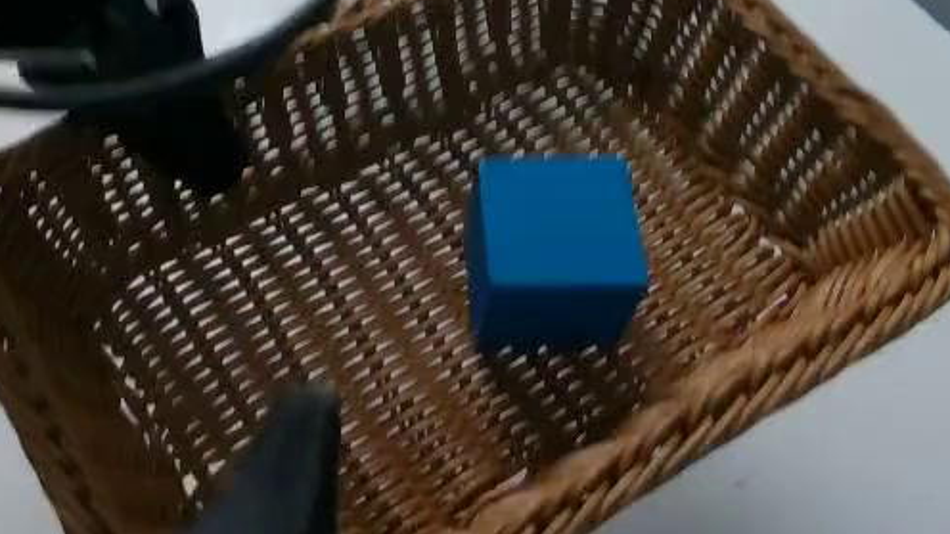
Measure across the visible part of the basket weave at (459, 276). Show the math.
Physical span ≈ 32.1 cm
Opposite edges: (32, 462), (869, 99)
Span in pixels = √((869 − 32)² + (462 − 99)²) = 912 px
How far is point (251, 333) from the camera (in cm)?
47.4
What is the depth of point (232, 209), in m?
0.497
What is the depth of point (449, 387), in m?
0.459
